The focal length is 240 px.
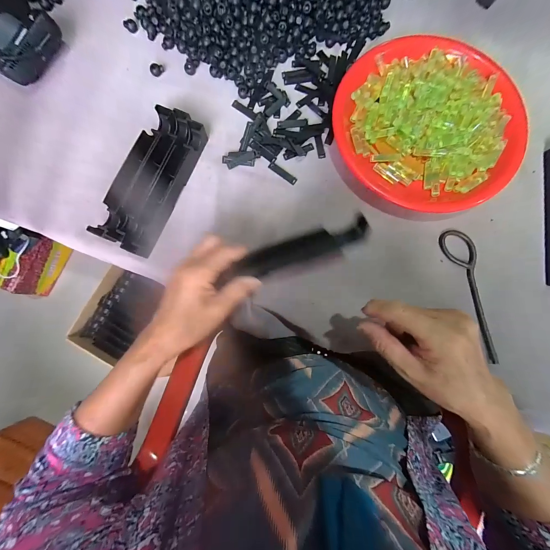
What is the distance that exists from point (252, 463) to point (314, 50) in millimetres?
539

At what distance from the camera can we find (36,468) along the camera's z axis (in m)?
0.238

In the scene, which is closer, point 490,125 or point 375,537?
point 375,537

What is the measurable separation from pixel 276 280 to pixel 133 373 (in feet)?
0.598

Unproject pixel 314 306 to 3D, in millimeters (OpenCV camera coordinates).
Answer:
(53, 41, 324)

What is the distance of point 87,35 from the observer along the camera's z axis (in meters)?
0.386

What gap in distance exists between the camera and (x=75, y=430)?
24.0cm

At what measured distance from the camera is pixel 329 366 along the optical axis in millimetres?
351

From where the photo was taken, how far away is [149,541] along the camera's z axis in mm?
180

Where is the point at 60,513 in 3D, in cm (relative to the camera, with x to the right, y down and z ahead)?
(-18.1, 20.2, 20.6)

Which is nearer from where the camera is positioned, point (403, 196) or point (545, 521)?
point (545, 521)

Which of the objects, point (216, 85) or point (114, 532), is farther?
point (216, 85)

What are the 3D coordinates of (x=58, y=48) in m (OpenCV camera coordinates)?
(-0.332, -0.347, 0.374)

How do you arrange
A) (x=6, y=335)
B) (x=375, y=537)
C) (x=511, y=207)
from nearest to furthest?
(x=375, y=537) → (x=511, y=207) → (x=6, y=335)

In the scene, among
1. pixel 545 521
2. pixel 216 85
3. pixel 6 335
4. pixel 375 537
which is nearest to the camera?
pixel 375 537

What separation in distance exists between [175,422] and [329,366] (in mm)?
225

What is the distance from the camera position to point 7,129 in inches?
14.24

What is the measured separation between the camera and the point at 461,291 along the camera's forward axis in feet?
1.076

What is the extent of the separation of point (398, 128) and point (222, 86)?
26.8cm

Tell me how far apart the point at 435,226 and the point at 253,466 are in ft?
1.191

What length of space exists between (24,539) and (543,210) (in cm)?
66.7

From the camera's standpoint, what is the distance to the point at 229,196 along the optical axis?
34.3 centimetres

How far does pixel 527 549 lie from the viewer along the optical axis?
232 mm
